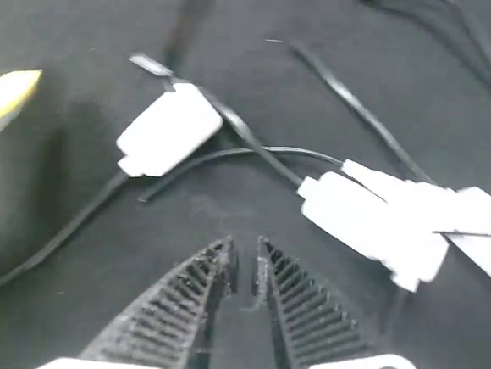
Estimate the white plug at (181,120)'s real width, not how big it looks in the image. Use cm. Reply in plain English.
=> Probably around 3.5 cm.
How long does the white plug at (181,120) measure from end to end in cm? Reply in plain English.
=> Approximately 6.0 cm.
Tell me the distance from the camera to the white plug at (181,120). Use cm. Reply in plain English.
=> It's about 21.2 cm away.
